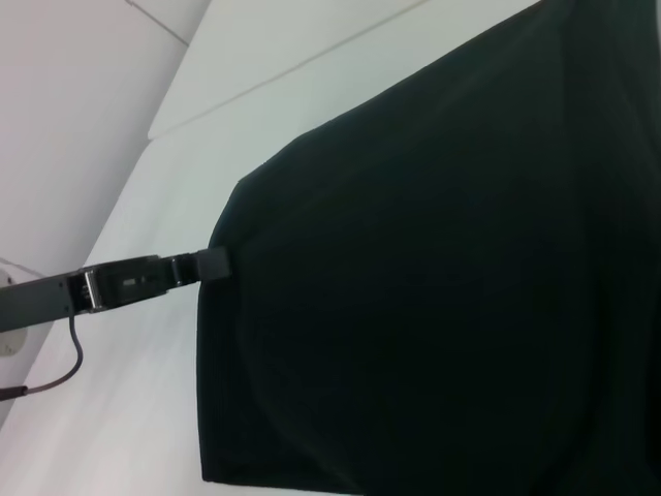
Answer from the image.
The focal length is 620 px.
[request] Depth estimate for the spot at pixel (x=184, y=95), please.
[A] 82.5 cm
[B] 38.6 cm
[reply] [A] 82.5 cm
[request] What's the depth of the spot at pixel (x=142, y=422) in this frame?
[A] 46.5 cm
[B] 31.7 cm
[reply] [A] 46.5 cm
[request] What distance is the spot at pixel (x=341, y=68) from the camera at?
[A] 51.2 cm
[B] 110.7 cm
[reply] [A] 51.2 cm
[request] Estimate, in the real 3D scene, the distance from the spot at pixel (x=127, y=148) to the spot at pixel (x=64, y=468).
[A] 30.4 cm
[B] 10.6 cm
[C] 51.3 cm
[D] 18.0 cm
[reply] [C] 51.3 cm
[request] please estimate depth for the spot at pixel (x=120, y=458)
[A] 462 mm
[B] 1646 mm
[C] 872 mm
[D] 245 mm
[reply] [A] 462 mm
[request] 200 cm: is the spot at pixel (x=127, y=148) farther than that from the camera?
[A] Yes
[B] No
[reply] [B] No
